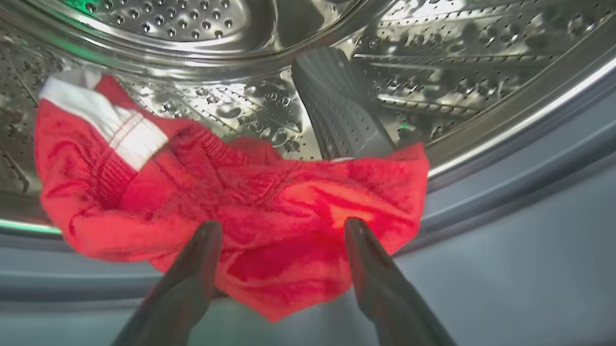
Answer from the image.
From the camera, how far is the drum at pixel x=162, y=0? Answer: Roughly 29.8 centimeters
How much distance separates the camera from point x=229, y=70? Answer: Roughly 35.2 centimeters
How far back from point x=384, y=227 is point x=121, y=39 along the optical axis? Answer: Roughly 16.9 centimeters
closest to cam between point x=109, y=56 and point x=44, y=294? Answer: Point x=44, y=294
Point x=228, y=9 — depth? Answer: Roughly 32.4 centimeters
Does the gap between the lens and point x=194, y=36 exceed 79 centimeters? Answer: No
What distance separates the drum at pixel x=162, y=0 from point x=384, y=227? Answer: Roughly 31.3 centimeters
